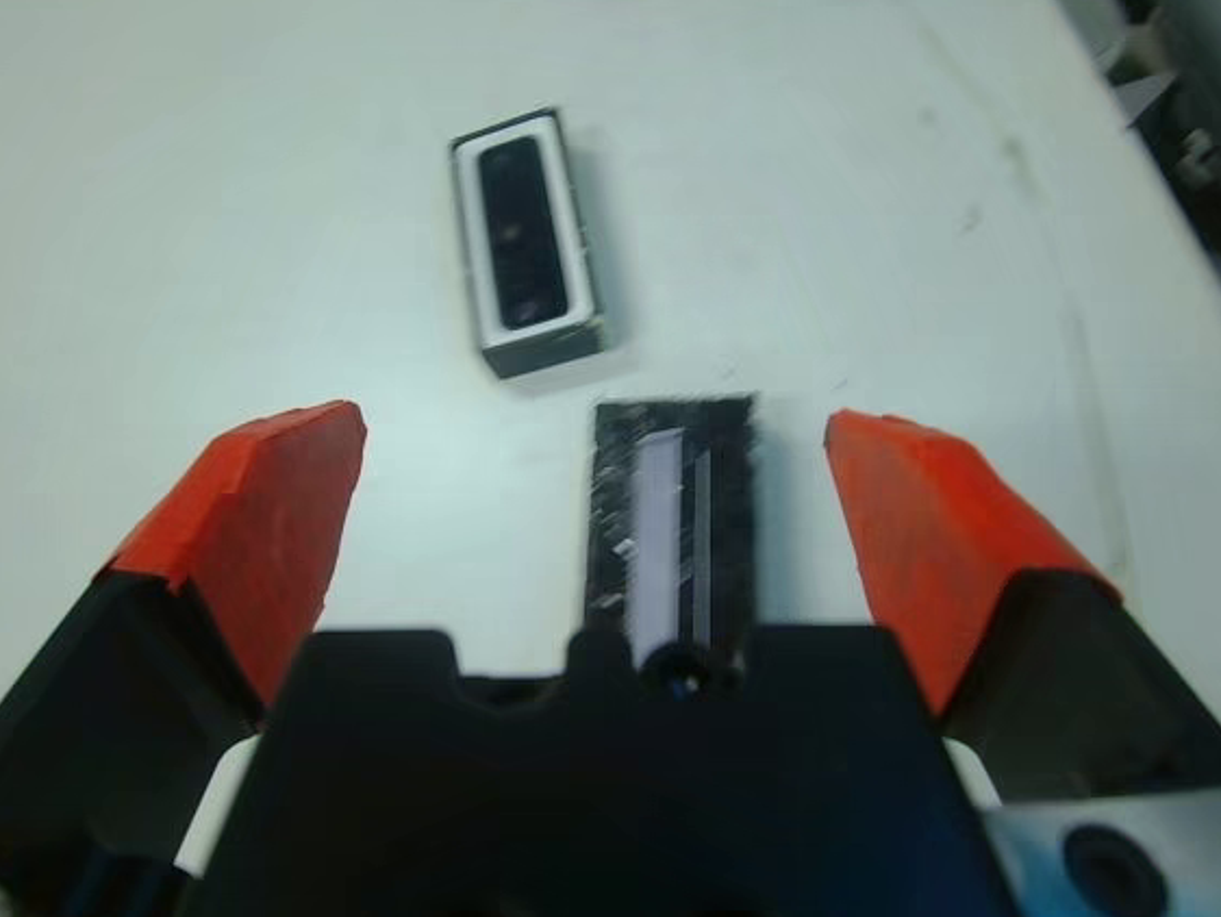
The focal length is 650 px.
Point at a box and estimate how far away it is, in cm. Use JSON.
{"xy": [470, 242], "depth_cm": 25.9}
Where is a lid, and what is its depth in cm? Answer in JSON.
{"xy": [672, 511], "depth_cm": 19.9}
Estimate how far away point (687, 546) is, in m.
0.195
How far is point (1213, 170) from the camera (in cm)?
24.8
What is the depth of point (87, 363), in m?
0.321
